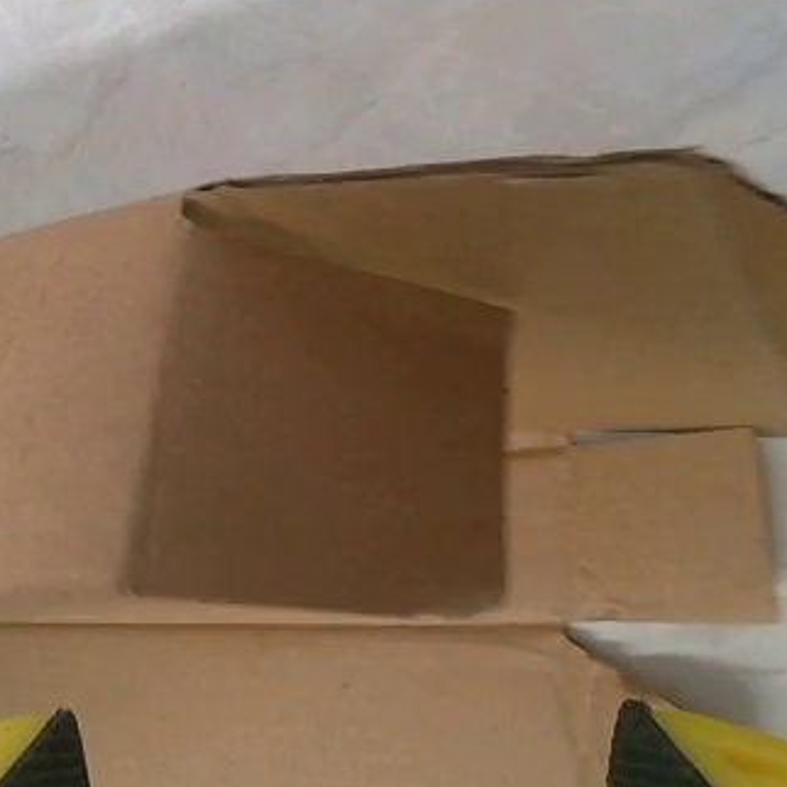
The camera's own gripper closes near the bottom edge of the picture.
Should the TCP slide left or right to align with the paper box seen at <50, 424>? Left
